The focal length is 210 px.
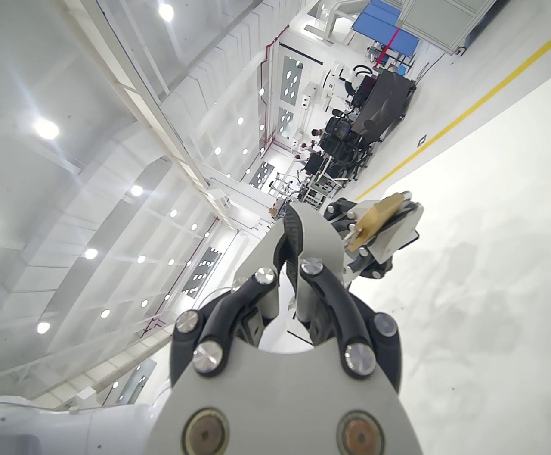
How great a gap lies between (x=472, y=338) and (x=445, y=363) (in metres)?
0.04

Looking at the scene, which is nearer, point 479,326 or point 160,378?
point 479,326

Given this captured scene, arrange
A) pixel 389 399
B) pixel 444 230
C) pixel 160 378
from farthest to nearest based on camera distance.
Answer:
pixel 160 378, pixel 444 230, pixel 389 399

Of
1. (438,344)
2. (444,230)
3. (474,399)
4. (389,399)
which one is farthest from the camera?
(444,230)

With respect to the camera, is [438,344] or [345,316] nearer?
[345,316]

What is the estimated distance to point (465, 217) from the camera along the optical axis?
315 mm

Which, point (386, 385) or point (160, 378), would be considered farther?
point (160, 378)

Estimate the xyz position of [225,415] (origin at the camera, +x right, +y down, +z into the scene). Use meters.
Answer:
(-0.015, 0.059, 0.056)

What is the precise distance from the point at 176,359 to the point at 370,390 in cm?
7.0

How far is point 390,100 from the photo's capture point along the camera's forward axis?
11.780ft

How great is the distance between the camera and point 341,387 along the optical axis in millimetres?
63

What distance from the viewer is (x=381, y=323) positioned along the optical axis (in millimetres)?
83

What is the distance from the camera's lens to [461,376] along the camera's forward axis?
203mm

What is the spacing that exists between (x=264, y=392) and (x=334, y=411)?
0.02m

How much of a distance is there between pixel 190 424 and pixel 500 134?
51.3 centimetres

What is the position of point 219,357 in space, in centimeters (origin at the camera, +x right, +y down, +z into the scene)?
(-2.0, 4.9, 6.9)

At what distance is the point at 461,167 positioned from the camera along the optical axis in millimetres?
381

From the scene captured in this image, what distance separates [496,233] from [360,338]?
30.8 centimetres

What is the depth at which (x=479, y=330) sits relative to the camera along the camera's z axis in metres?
0.21

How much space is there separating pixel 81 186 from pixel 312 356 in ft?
13.43

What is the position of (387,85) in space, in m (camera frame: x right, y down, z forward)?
(1.956, -2.325, 3.579)

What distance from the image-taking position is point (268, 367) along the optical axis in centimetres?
6.9

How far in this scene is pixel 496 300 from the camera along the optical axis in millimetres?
210
